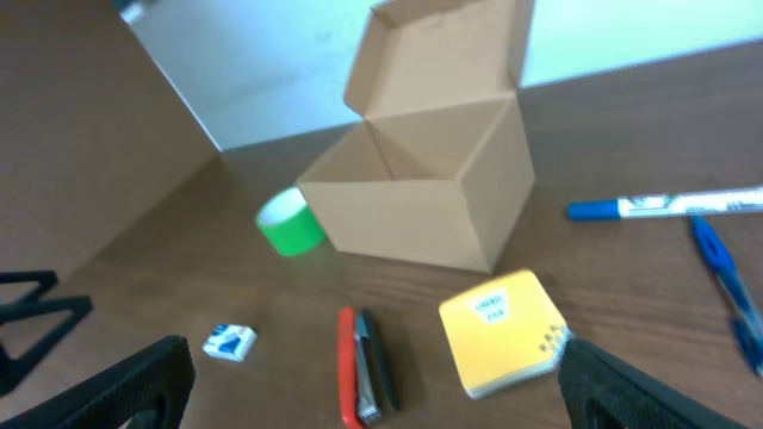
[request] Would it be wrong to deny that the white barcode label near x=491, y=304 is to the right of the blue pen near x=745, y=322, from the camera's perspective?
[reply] No.
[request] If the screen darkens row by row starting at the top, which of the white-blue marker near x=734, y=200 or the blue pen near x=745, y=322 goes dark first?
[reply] The white-blue marker.
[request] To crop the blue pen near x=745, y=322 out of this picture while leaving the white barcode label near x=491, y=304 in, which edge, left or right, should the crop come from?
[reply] Right.
